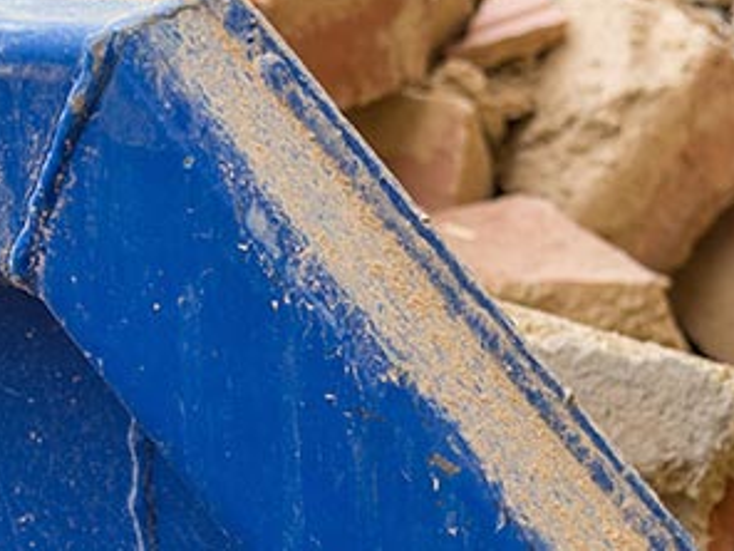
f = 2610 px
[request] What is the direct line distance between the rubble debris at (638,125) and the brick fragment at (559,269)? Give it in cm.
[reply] The distance is about 20 cm.
